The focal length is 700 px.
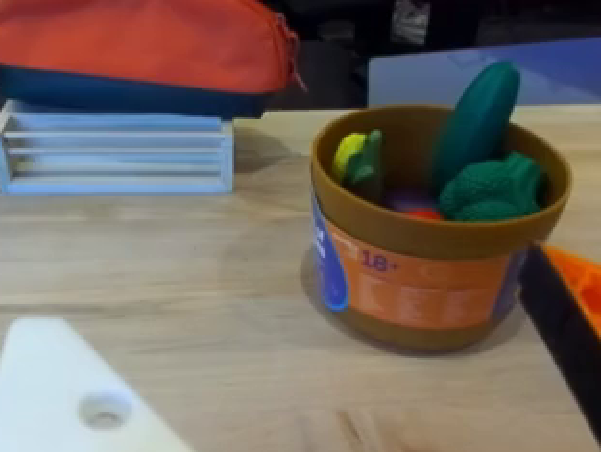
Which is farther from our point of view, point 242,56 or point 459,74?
point 459,74

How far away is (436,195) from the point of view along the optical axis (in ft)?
1.501

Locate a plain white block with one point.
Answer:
(77, 437)

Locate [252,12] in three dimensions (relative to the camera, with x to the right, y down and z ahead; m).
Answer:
(-0.036, -0.154, 0.510)

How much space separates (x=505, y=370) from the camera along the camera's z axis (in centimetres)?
41.3

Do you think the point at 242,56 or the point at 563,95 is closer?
the point at 242,56

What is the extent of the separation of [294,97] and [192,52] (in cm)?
114.6

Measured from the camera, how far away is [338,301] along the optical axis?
0.418 m

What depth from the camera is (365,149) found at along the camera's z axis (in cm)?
40.4

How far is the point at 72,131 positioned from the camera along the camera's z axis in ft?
1.728

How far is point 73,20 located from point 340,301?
28.9 centimetres

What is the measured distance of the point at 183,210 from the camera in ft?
1.720

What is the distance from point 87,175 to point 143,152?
49 mm

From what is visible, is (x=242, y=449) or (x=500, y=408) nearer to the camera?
(x=242, y=449)

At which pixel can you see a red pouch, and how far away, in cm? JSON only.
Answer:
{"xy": [135, 31], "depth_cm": 50.9}

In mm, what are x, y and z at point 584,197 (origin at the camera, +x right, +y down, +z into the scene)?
(215, -22, 576)

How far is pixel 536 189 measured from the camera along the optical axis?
1.364 feet

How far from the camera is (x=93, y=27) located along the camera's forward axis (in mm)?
507

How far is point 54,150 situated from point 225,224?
0.151 metres
